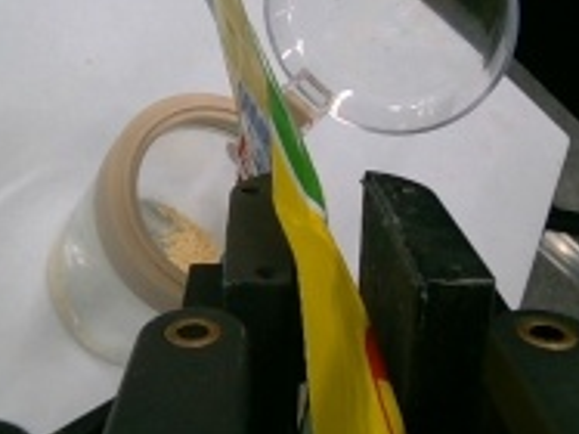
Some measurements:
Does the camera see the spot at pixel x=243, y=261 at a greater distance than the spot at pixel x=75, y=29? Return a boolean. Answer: false
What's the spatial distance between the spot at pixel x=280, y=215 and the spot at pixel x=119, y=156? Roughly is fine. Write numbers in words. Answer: one hundred twenty-one millimetres
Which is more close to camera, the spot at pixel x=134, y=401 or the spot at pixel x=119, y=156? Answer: the spot at pixel x=134, y=401
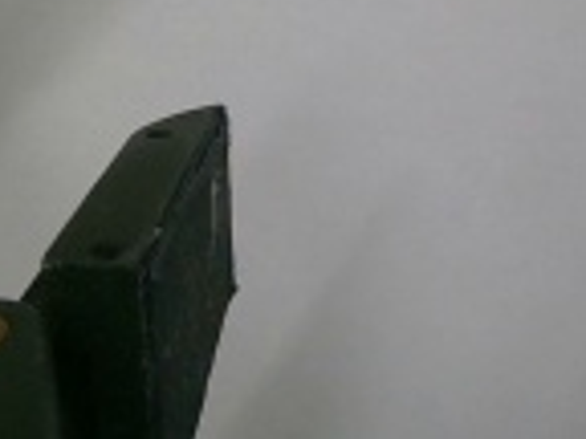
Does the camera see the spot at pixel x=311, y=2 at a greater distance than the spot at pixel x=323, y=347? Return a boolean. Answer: true
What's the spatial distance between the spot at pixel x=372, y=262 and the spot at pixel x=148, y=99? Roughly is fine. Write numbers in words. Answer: fifty-six millimetres
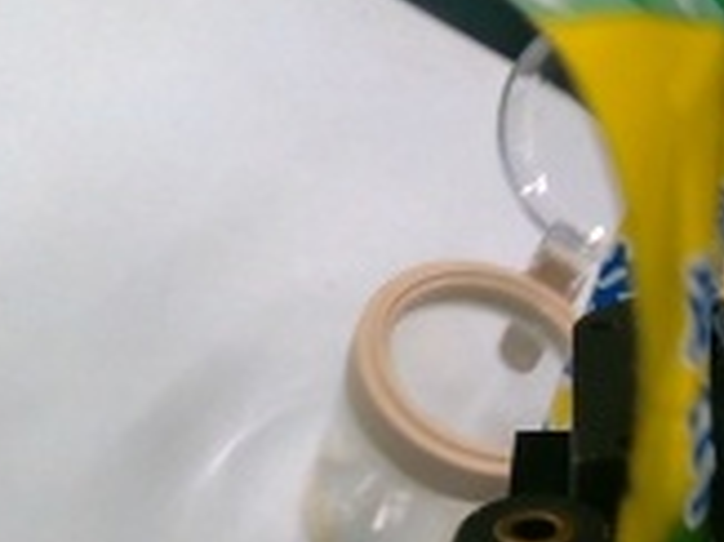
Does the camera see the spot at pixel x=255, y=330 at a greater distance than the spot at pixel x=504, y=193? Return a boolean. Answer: false
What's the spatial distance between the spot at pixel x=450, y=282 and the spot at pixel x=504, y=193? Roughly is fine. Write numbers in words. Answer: one hundred eighty-seven millimetres
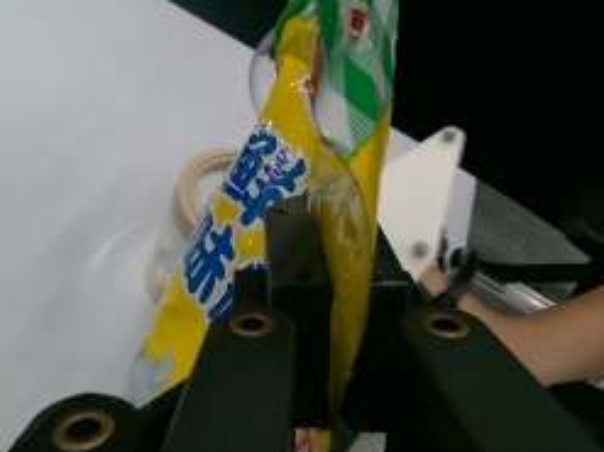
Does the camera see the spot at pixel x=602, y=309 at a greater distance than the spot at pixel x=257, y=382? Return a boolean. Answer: true
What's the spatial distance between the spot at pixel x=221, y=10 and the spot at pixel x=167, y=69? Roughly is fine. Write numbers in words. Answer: one hundred fifty-four millimetres
